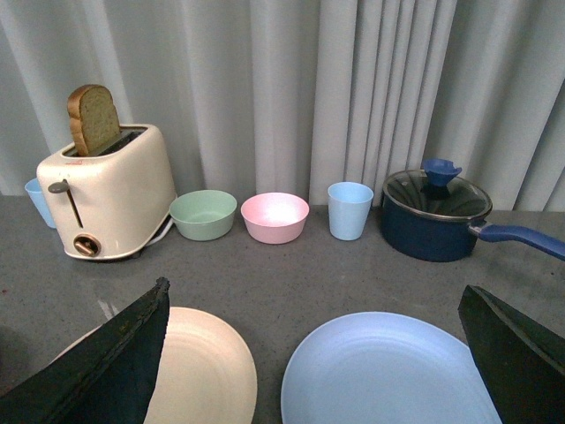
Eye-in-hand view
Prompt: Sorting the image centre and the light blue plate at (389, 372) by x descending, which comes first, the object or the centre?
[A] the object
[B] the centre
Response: A

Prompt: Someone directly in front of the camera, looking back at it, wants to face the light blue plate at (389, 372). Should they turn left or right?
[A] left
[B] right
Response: A

